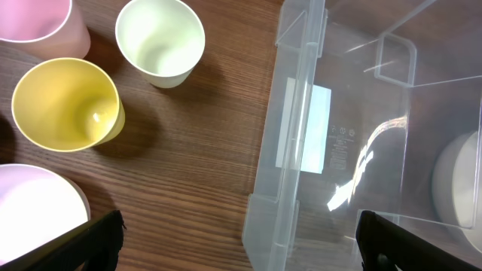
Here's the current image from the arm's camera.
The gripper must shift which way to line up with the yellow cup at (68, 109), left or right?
Left.
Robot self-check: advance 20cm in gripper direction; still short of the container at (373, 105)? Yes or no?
Yes.
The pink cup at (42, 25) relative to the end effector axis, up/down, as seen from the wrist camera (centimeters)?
Up 6.4cm.
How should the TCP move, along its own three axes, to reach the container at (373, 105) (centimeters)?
Right 20.3cm / down 4.9cm / forward 28.6cm.
